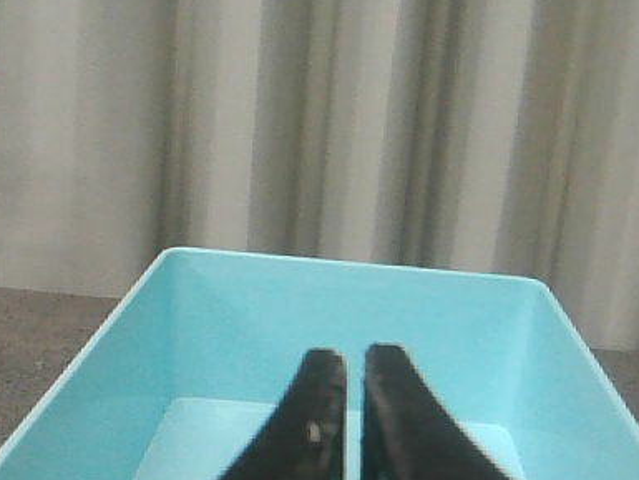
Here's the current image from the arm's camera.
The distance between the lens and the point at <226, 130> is 67.0 centimeters.
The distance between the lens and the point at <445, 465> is 8.1 centimeters.
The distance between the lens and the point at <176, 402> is 52.5 centimeters.
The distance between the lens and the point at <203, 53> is 67.2 centimeters.
